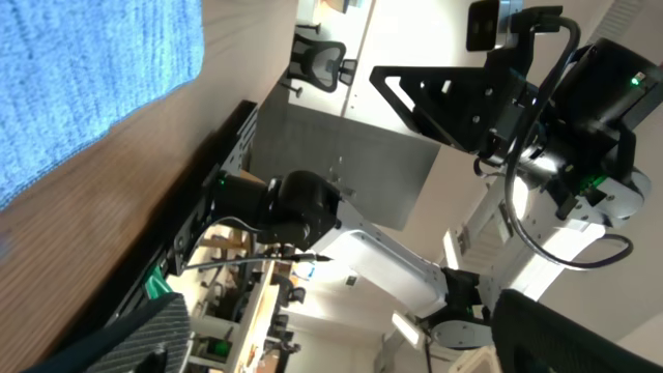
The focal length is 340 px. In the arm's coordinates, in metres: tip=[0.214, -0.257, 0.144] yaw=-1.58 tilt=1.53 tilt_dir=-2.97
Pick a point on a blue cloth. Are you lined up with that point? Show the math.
Blue cloth: pixel (97, 56)
Where the gripper would land, going straight down: left of the image
Offset right in the image ≈ 0.043 m
Offset up in the image ≈ -0.125 m
Image right, in the arm's axes = (cos(yaw), sin(yaw)) = (cos(-1.58), sin(-1.58)) = (-0.009, -1.000)
Image up, in the arm's axes = (-sin(yaw), cos(yaw)) = (1.000, -0.009)
Move = offset right · image right + offset up · image up = 0.043 · (-0.009, -1.000) + (-0.125) · (1.000, -0.009) = (-0.125, -0.042) m
Goal = tip + move = (0.214, -0.257) + (-0.125, -0.042) = (0.089, -0.299) m
Length of the move = √((-0.125)² + (-0.042)²) = 0.132 m
Lined up (within 0.02 m)? 0.132 ≥ 0.02, so no
